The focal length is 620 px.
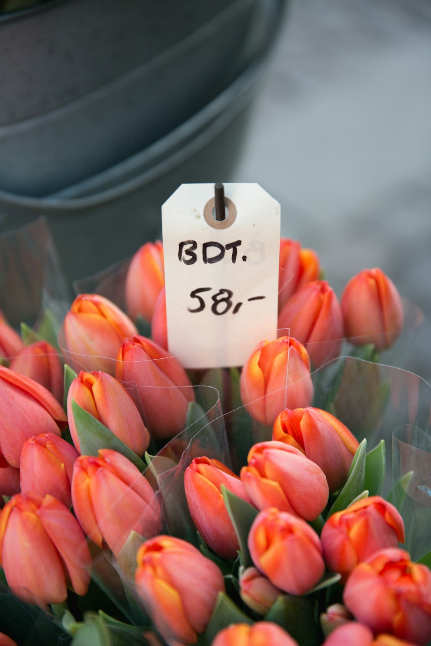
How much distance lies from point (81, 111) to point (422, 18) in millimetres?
1725

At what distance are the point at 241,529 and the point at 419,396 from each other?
0.56ft

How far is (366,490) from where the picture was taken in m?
0.38

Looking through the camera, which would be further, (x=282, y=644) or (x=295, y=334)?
(x=295, y=334)

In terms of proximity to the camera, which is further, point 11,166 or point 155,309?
point 11,166

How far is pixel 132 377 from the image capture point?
0.45 meters

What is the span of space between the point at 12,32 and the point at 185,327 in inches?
15.6

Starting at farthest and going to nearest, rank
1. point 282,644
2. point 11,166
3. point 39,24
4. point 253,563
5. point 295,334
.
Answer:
point 11,166 → point 39,24 → point 295,334 → point 253,563 → point 282,644

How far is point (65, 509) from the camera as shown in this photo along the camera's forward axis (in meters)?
0.36

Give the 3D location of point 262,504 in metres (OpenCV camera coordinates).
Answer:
(0.03, 0.10, 0.35)

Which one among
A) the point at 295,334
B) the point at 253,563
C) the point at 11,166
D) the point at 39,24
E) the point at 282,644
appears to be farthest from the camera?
the point at 11,166

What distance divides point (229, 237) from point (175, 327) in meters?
0.09

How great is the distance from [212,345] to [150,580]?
0.75ft

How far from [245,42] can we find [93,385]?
2.20 feet

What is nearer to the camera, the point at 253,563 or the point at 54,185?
the point at 253,563

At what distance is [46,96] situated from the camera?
2.41 feet

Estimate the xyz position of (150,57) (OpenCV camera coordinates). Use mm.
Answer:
(-81, -330, 770)

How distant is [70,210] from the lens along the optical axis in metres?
0.85

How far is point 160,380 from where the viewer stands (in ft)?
1.48

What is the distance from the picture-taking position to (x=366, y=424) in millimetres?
507

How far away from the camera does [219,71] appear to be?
0.88 metres

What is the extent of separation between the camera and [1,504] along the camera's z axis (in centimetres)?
43

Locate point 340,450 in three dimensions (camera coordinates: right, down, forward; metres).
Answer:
(0.08, 0.08, 0.40)
